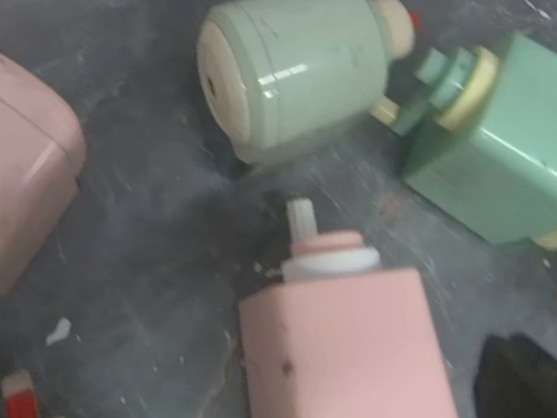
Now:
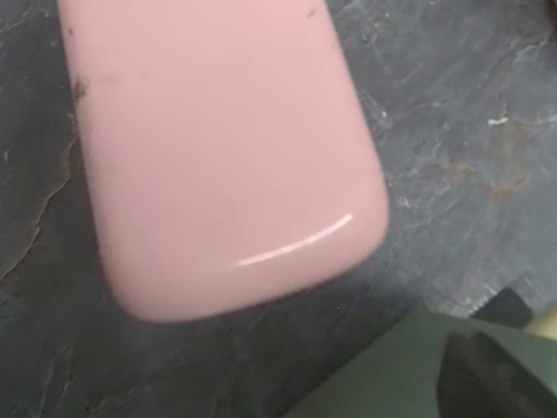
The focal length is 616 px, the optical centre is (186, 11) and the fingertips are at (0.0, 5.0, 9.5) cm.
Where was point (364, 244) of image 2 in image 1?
out of view
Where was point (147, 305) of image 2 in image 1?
out of view
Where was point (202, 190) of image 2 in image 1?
out of view
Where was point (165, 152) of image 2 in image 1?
out of view
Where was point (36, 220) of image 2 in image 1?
[200, 413]
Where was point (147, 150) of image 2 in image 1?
[328, 417]
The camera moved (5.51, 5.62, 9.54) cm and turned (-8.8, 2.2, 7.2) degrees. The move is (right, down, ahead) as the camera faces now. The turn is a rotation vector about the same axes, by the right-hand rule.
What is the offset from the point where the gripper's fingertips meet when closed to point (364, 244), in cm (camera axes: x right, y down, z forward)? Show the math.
In image 1: out of view, so can't triangulate
Depth ~ 10.8 cm
Right of the camera ~ 3.1 cm
Down from the camera ~ 3.8 cm
Offset = (right, down, depth) - fingertips = (3.1, 3.8, 10.8) - (0.0, 5.0, 9.5) = (3.1, -1.2, 1.3) cm
Between the fingers? no
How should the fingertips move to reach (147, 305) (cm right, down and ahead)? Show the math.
In image 1: out of view, so can't triangulate
Depth ~ 10.3 cm
Right of the camera ~ -0.7 cm
Down from the camera ~ 4.6 cm
Offset = (right, down, depth) - fingertips = (-0.7, 4.6, 10.3) - (0.0, 5.0, 9.5) = (-0.7, -0.4, 0.8) cm
Between the fingers? maybe
